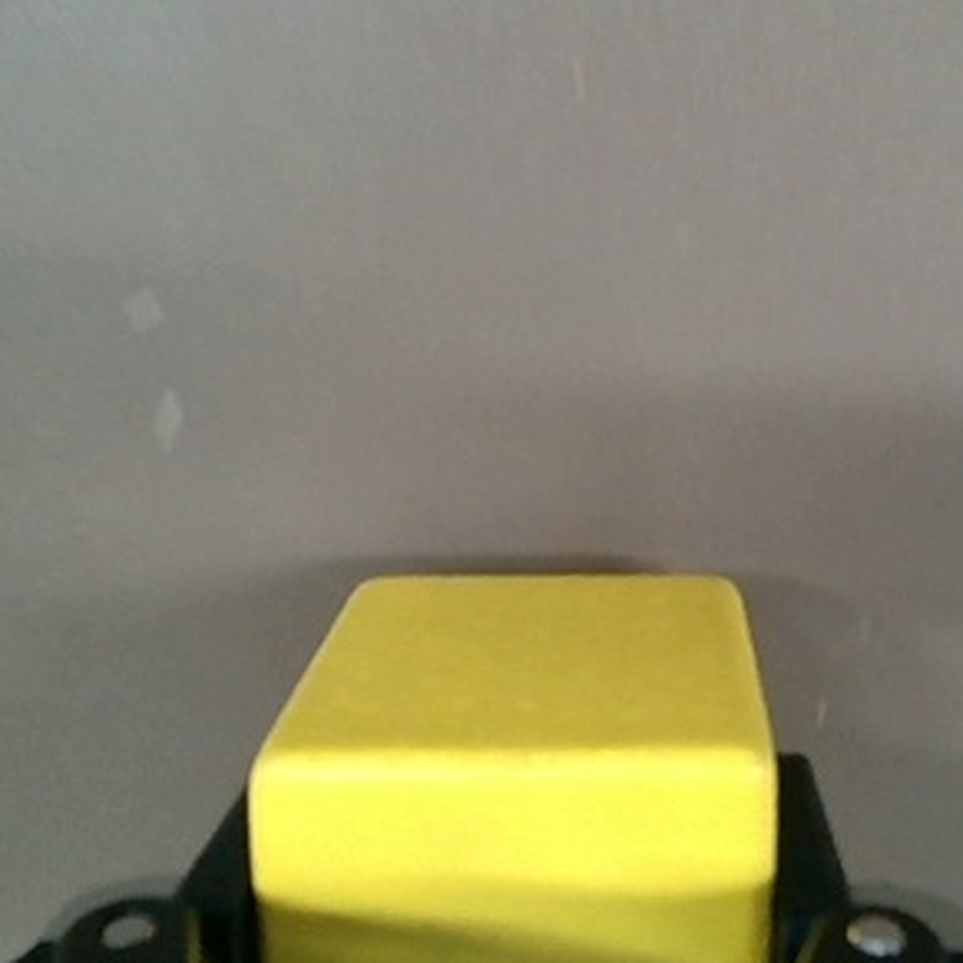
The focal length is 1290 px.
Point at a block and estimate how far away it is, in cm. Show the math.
Pixel: (507, 802)
Endpoints: (249, 862), (776, 862)
Size in pixels = 776 - 249 = 527 px
True size: about 5.0 cm
Depth = focal length * true size / size in pixels = 1290 * 5.0 / 527 = 12.2 cm
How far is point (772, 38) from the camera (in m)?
0.17
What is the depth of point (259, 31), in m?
0.17
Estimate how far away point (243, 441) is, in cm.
17.6
